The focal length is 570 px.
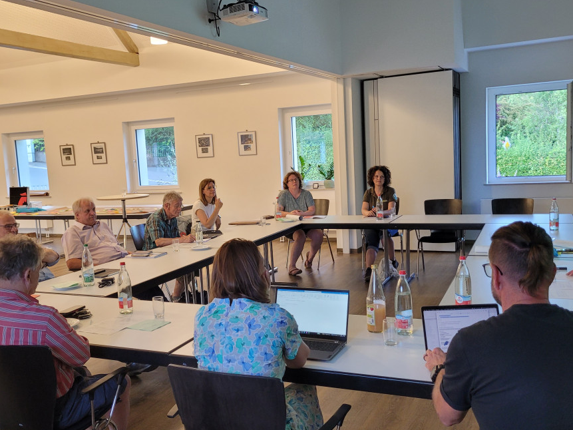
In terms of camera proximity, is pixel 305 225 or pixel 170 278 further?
pixel 305 225

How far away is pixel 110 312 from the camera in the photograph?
286cm

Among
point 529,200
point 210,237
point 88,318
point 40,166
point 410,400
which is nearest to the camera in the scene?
point 88,318

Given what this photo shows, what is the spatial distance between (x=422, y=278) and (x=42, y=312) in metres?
4.92

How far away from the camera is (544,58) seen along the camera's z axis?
7675mm

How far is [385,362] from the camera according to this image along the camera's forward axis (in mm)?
2051

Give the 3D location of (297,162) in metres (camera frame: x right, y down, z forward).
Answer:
(0.16, -0.84, 9.23)

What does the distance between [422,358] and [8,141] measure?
1127 centimetres

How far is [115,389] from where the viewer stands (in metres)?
2.34

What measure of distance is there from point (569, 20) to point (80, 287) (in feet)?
22.0

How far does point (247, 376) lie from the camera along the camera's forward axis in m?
1.62

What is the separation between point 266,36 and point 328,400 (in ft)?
11.4

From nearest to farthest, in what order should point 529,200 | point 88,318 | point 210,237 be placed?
point 88,318 < point 210,237 < point 529,200

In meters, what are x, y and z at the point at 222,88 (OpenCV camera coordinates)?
(-1.06, -2.07, 9.34)

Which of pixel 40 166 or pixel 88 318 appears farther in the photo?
pixel 40 166

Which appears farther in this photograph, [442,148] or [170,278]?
[442,148]

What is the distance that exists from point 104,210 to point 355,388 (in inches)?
311

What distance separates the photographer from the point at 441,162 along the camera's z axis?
24.9 feet

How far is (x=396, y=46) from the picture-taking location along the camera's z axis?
279 inches

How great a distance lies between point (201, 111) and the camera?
9.53 metres

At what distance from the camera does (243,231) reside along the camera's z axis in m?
5.60

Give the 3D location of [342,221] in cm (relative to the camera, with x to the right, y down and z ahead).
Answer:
(59, 8, 610)

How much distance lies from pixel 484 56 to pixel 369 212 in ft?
10.7
